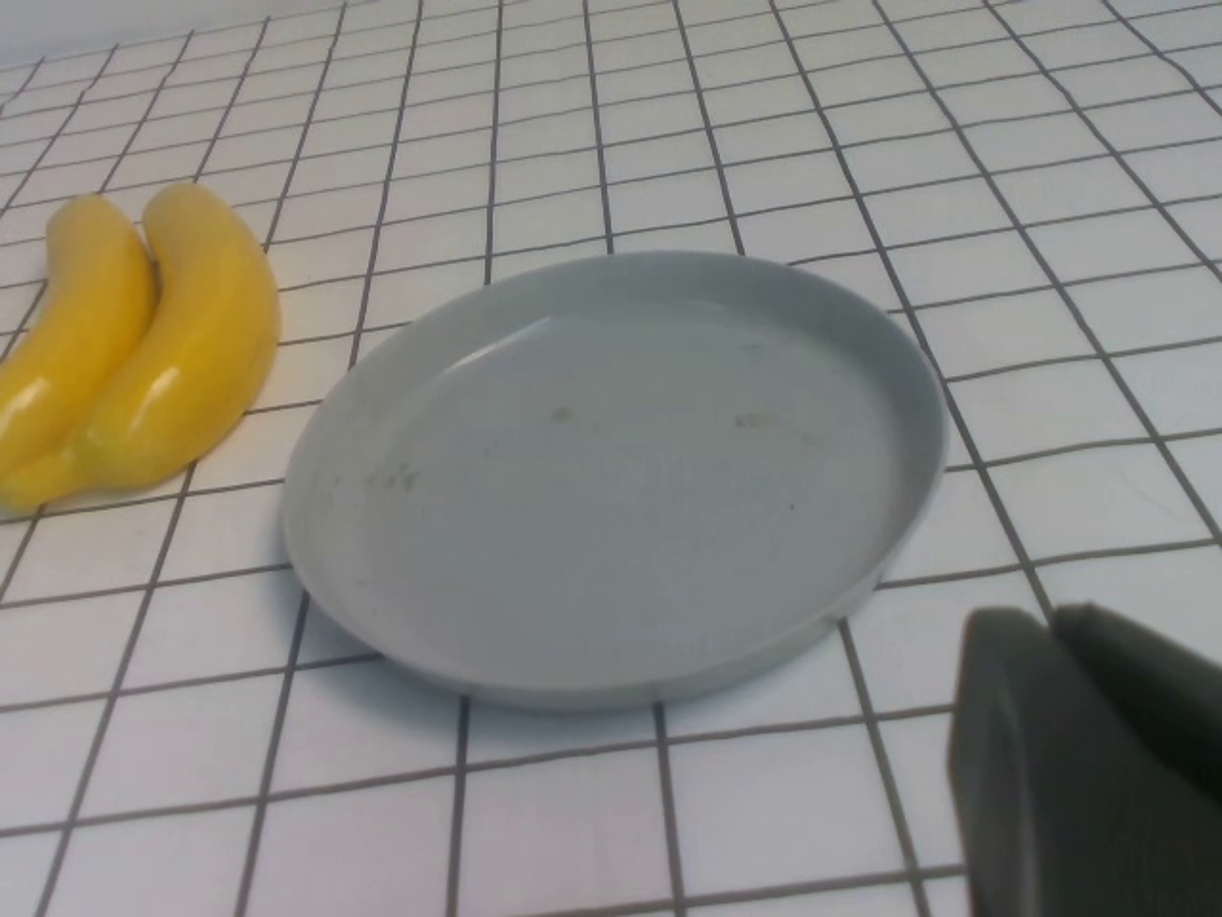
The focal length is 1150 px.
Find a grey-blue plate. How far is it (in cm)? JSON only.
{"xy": [611, 480], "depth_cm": 35.2}
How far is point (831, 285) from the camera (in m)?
0.38
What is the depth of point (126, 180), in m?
0.59
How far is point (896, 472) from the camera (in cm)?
32.9
